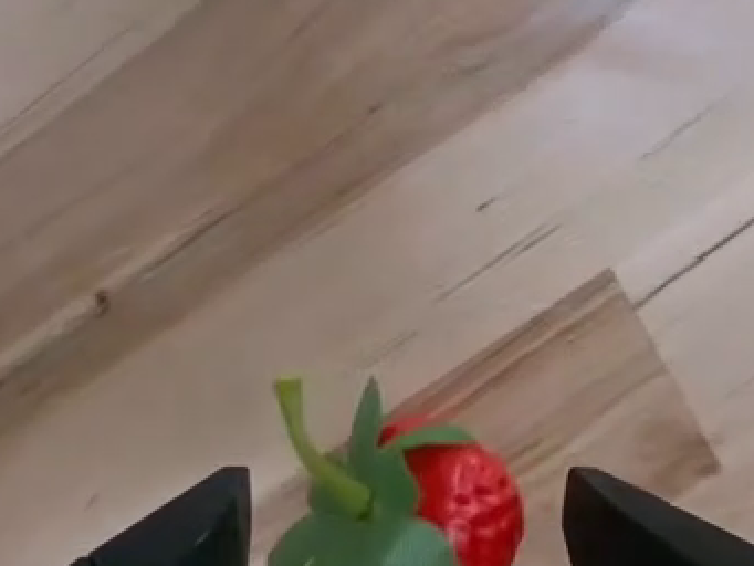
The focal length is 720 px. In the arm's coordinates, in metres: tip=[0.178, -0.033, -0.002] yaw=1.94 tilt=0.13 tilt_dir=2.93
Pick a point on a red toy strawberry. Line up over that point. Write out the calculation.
Red toy strawberry: pixel (399, 549)
Spot straight below the gripper: (422, 504)
Offset right in the picture ≈ -0.005 m
Offset up in the picture ≈ -0.001 m
Picture right, in the arm's axes = (cos(yaw), sin(yaw)) = (cos(1.94), sin(1.94)) = (-0.361, 0.933)
Picture up, in the arm's axes = (-sin(yaw), cos(yaw)) = (-0.933, -0.361)
Move = offset right * picture right + offset up * picture up = -0.005 * (-0.361, 0.933) + (-0.001) * (-0.933, -0.361) = (0.003, -0.004) m
Target = tip + move = (0.178, -0.033) + (0.003, -0.004) = (0.181, -0.037) m
Length of the move = sqrt(0.003^2 + (-0.004)^2) = 0.005 m
Lined up already (within 0.02 m)? 0.005 < 0.02, so yes
